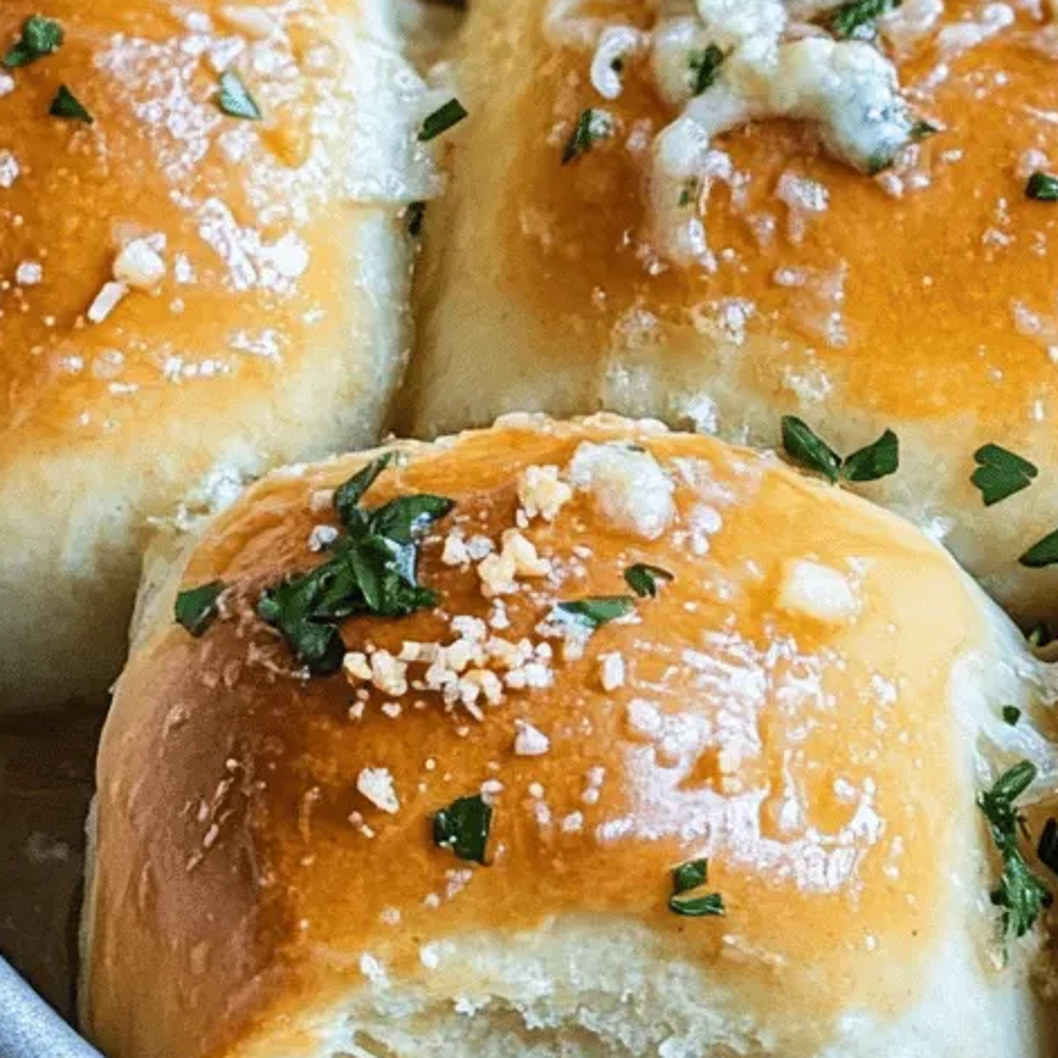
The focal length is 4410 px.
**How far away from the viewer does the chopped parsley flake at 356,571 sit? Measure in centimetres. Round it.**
roughly 28 centimetres

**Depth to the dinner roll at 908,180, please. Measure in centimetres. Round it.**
roughly 30 centimetres

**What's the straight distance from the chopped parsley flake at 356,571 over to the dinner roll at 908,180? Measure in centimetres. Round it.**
roughly 5 centimetres

